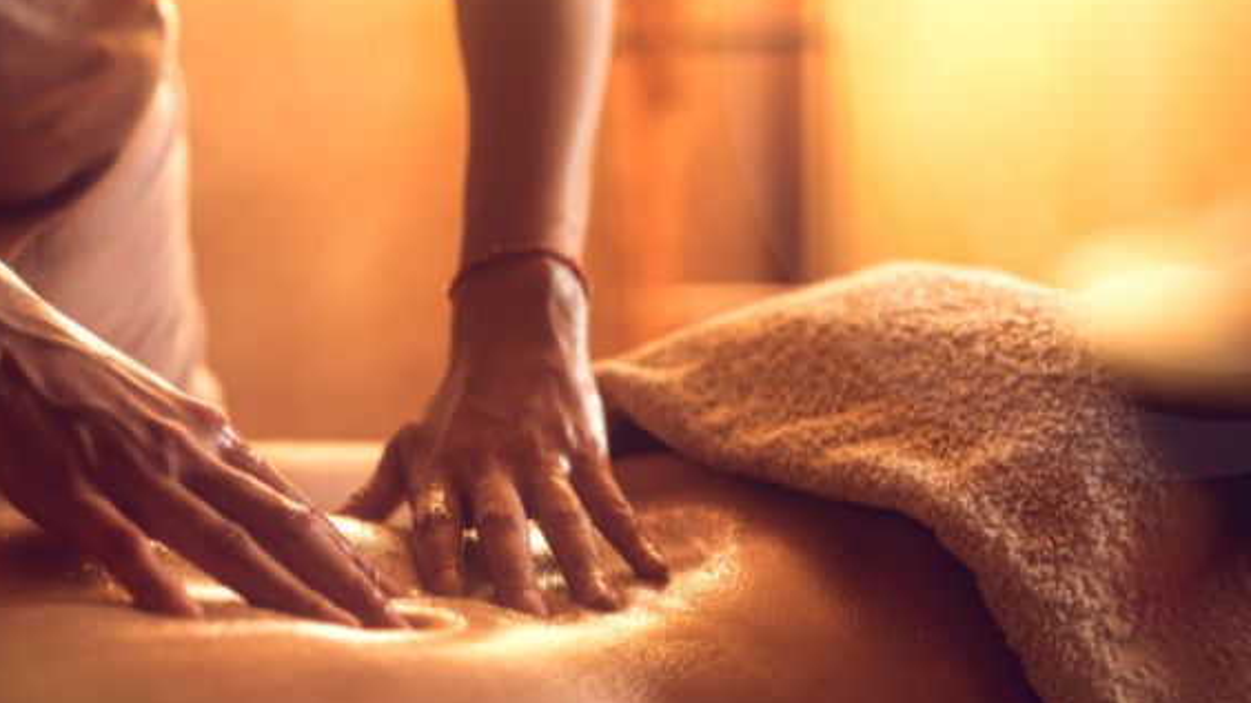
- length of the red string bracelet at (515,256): 0.06 m
